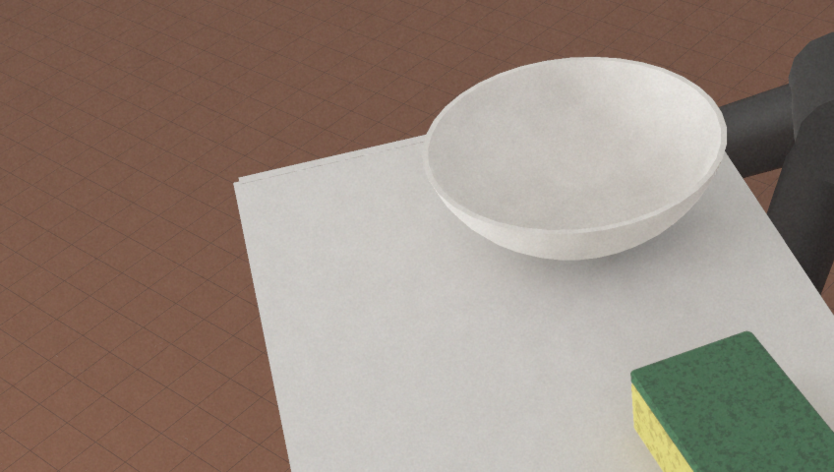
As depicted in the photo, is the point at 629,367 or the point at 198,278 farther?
the point at 198,278

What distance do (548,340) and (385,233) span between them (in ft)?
0.41

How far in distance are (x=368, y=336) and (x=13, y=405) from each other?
3.365 ft

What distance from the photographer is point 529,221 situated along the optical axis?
81.7cm

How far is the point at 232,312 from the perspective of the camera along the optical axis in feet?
5.82

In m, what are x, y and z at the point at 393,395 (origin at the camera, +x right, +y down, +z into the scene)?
(-0.011, 0.075, 0.734)

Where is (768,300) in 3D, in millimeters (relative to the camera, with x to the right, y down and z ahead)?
(169, 31, 751)

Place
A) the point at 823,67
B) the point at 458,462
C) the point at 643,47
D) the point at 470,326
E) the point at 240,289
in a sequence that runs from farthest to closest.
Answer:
the point at 643,47
the point at 240,289
the point at 823,67
the point at 470,326
the point at 458,462

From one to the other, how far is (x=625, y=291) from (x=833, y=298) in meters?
0.95

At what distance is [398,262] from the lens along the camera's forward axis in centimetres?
81.2

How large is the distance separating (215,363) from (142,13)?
82.3cm

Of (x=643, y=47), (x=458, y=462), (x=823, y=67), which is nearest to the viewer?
(x=458, y=462)

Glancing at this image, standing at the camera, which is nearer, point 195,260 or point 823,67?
point 823,67

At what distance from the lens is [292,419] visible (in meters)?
0.73

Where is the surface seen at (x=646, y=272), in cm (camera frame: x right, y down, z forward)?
(11.5, 1.8, 77.9)

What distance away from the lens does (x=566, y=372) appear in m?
0.73

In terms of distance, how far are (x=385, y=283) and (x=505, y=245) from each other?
0.231 feet

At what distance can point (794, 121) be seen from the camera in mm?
1233

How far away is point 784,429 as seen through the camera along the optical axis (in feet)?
2.09

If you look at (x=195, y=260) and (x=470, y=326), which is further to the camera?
(x=195, y=260)

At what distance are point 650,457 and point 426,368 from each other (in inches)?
4.77

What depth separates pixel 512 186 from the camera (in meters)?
0.84

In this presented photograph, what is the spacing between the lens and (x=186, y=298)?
5.915 ft
